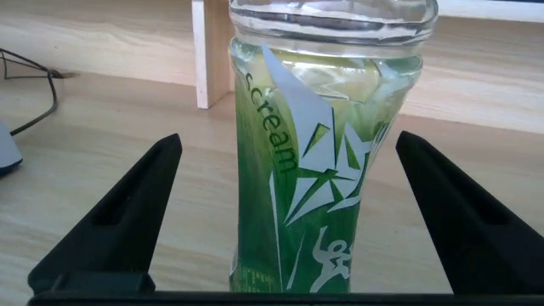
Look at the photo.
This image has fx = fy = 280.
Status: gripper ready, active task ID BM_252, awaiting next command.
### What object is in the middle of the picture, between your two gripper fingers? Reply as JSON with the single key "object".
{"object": "bottle"}

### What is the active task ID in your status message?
BM_252

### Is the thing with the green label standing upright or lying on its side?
Standing upright

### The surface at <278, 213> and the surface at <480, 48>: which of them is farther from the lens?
The surface at <480, 48>

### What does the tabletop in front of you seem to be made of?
Light-coloured wood

